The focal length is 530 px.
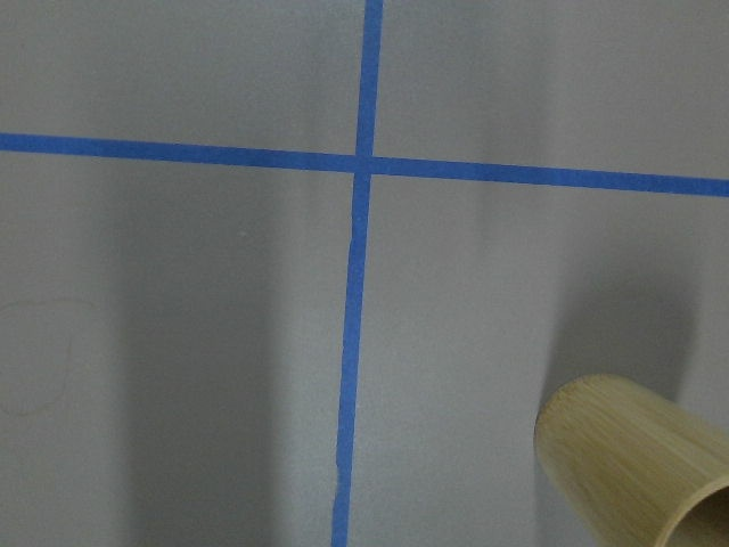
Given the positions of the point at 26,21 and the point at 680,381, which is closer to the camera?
the point at 26,21

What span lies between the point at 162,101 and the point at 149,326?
0.425ft

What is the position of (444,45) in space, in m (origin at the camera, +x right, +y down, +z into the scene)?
(0.044, -0.128, 0.297)

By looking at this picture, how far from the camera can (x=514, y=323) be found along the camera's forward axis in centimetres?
31.5

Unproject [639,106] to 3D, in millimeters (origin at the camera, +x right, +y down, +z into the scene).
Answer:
(158, -95, 303)

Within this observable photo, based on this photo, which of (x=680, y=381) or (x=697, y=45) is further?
(x=680, y=381)

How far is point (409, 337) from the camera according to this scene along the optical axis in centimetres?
31.5

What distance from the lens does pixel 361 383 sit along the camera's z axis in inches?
12.49

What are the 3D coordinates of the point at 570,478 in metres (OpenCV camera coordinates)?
(0.104, 0.105, 0.267)

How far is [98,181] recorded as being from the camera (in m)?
0.302

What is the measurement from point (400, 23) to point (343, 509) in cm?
29.0

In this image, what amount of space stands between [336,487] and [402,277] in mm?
136

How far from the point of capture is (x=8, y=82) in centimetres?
29.4

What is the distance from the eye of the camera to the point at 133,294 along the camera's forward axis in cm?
30.9

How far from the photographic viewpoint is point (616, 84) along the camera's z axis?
30.1 centimetres

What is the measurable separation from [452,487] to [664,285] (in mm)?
177

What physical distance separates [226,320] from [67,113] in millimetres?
147

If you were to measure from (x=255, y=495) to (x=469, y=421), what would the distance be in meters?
0.139

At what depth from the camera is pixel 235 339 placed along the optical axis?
0.313m

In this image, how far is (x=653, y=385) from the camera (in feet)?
1.051
